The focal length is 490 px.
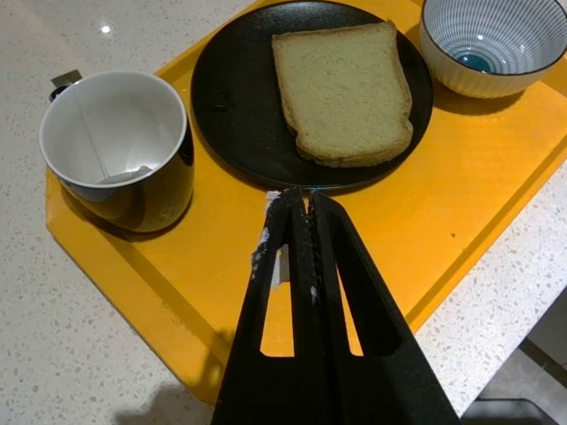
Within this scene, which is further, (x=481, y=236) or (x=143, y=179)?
(x=481, y=236)

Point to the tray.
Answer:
[494,146]

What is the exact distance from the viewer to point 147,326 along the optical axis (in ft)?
1.016

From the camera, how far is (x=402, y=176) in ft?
1.312

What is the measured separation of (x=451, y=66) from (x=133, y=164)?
0.255 metres

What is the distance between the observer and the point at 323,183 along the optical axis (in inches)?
14.89

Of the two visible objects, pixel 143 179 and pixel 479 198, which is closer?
pixel 143 179

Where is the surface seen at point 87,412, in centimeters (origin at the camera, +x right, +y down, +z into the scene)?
(-12.9, 13.2, 31.0)

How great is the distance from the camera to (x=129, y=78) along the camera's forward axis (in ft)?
1.035

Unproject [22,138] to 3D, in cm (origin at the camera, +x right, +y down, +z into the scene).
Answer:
(-22.4, -6.4, 40.9)

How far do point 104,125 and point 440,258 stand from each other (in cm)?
26.2

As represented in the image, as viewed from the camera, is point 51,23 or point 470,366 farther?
point 51,23

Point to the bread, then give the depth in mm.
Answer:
(343, 93), 411 mm

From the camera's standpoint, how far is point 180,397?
1.038 feet

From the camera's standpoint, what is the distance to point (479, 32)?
44.9 centimetres

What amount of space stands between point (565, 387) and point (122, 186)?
117.8 centimetres

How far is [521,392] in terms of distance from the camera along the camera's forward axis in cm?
111.3

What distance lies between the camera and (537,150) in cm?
41.5

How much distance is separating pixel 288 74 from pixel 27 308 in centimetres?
27.6
